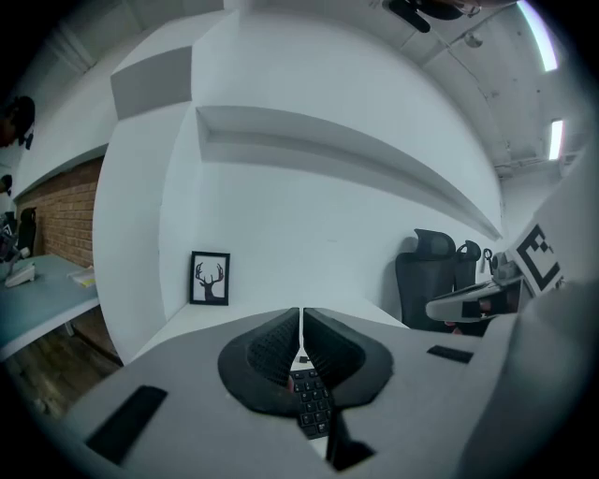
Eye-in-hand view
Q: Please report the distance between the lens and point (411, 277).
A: around 61.3 centimetres
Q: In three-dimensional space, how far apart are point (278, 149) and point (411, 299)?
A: around 97.4 centimetres
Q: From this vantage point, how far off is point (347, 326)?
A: around 7.2 centimetres
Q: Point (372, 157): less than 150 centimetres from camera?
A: yep
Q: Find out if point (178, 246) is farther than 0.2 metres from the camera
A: yep
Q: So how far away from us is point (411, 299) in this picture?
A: around 58.7 centimetres
